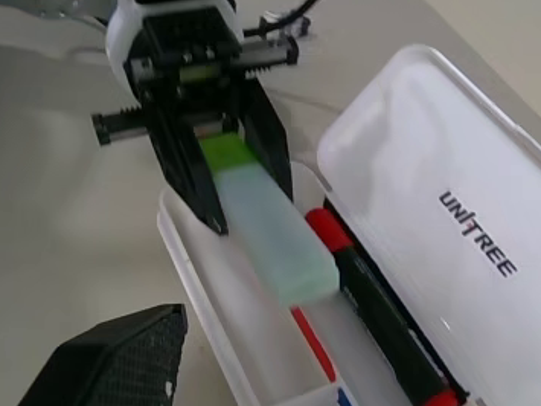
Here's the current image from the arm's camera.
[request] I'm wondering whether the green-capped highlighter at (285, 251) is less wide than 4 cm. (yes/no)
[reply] yes
